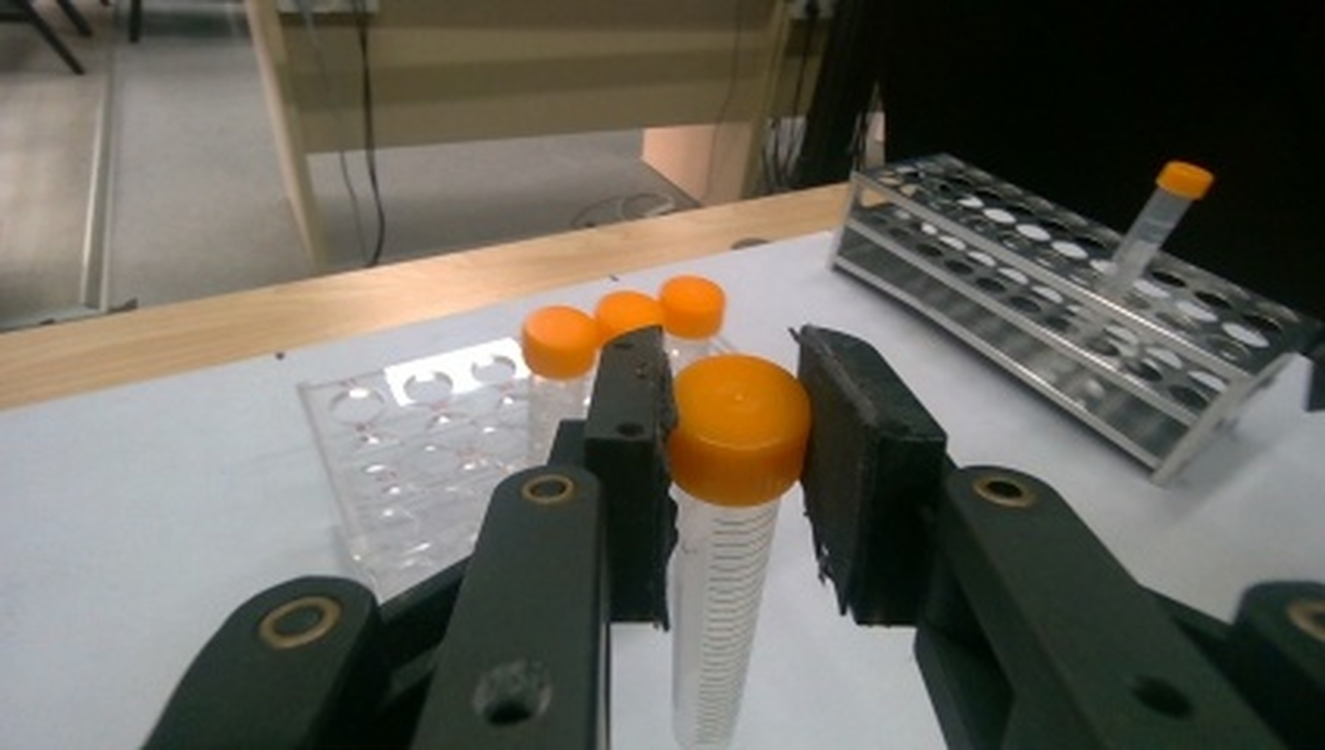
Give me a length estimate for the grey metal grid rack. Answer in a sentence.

It measures roughly 24.0 centimetres.

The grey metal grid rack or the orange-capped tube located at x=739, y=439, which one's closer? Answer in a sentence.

The orange-capped tube is the nearer one.

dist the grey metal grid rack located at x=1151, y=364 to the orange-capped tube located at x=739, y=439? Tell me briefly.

Around 35.8 centimetres, point to point.

